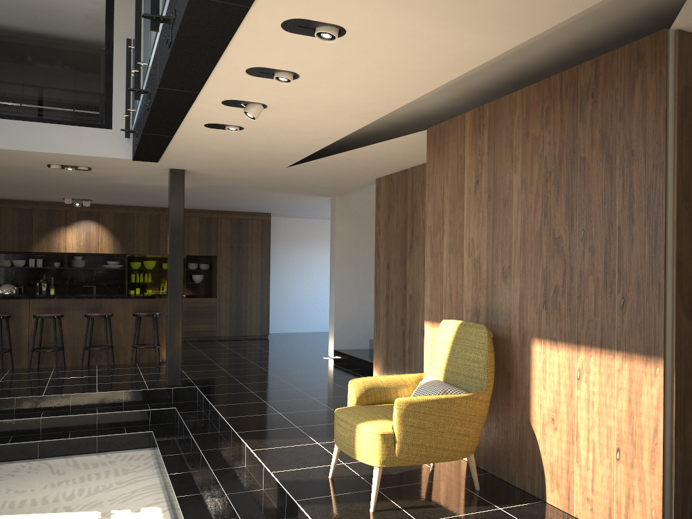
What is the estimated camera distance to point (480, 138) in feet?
14.7

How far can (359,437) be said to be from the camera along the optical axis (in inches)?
146

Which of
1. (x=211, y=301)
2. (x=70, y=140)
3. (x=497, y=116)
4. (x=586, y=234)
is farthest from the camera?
(x=211, y=301)

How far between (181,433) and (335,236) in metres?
4.41

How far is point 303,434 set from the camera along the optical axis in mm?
5295

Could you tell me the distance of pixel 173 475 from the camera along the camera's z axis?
5.24 metres

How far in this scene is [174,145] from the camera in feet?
19.9

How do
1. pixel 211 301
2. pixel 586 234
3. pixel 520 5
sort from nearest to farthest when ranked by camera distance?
pixel 520 5 → pixel 586 234 → pixel 211 301

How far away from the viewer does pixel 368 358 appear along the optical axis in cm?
893

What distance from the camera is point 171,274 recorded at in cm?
742

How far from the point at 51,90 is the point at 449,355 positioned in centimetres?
2846

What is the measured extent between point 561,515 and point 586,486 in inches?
10.3

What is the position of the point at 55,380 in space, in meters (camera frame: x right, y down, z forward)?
(-3.72, 1.45, 7.66)

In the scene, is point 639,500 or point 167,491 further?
point 167,491

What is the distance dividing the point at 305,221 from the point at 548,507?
11023mm

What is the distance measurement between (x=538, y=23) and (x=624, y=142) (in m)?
0.82

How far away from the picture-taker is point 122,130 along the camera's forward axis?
20.0ft

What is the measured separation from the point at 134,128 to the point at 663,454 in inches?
227

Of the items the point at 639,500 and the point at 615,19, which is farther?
the point at 615,19

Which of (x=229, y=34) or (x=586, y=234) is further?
(x=586, y=234)

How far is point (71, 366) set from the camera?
8779mm

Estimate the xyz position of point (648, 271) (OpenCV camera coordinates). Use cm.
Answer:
(157, 2, 311)

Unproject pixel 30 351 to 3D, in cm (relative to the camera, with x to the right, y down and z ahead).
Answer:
(-453, 121, 860)
